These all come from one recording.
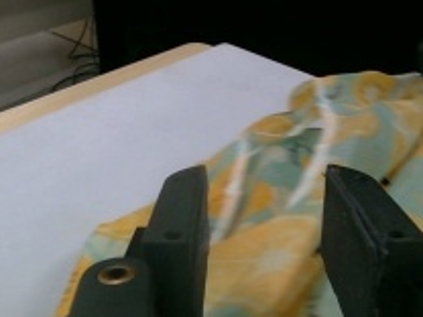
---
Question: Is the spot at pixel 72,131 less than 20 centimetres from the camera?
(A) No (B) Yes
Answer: (A) No

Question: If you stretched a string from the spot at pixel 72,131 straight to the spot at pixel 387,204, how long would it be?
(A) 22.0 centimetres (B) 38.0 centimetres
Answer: (B) 38.0 centimetres

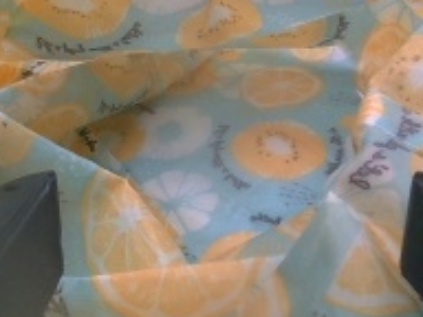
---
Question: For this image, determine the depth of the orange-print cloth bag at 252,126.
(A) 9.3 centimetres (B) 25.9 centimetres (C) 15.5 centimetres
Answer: (B) 25.9 centimetres

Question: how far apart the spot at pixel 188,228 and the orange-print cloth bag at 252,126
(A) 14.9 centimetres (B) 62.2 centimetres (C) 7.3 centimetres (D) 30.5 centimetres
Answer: (C) 7.3 centimetres

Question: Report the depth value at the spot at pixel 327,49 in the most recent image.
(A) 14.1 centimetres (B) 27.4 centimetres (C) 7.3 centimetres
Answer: (B) 27.4 centimetres

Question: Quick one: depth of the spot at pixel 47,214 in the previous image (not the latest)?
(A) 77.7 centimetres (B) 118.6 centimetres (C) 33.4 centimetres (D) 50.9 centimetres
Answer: (C) 33.4 centimetres

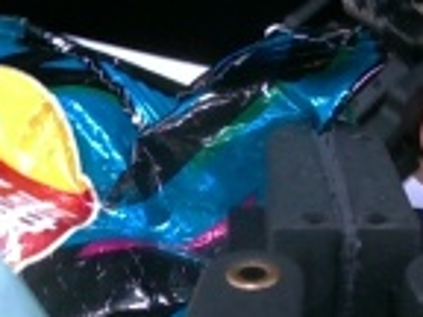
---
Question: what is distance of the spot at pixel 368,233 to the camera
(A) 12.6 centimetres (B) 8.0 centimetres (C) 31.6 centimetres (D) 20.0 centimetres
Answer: (B) 8.0 centimetres

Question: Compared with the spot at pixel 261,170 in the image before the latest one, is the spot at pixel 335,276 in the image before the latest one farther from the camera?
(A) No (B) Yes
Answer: (A) No

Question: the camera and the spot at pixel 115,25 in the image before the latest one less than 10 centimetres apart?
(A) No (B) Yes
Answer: (A) No

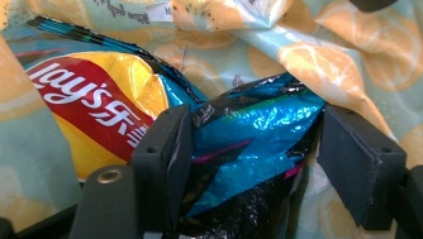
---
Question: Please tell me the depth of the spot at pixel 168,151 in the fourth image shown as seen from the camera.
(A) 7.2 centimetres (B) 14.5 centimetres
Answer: (A) 7.2 centimetres

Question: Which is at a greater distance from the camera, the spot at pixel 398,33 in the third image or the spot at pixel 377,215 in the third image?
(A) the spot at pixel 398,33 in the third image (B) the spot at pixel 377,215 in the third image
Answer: (A) the spot at pixel 398,33 in the third image

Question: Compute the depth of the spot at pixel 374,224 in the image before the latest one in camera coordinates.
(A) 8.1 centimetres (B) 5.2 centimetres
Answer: (A) 8.1 centimetres

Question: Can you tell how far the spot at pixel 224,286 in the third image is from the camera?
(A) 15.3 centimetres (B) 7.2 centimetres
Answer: (B) 7.2 centimetres

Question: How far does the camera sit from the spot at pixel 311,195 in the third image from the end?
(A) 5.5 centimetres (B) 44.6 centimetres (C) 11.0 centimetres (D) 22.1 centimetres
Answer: (D) 22.1 centimetres

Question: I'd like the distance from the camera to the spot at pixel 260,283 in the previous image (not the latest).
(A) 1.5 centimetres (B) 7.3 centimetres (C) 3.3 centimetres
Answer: (B) 7.3 centimetres

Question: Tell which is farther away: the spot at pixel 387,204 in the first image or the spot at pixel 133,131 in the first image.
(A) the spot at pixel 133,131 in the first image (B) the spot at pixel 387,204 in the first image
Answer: (A) the spot at pixel 133,131 in the first image

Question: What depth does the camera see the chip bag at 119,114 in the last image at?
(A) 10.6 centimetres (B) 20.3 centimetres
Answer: (A) 10.6 centimetres

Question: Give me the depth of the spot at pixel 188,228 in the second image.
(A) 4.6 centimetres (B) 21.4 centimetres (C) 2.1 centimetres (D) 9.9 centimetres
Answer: (B) 21.4 centimetres

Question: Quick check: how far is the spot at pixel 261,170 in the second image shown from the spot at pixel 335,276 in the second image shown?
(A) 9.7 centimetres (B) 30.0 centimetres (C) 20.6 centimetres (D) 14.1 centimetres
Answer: (D) 14.1 centimetres

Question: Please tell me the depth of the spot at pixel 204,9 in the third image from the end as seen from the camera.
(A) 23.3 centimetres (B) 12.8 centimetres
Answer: (A) 23.3 centimetres

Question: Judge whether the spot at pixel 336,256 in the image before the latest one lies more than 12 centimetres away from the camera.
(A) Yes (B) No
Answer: (B) No

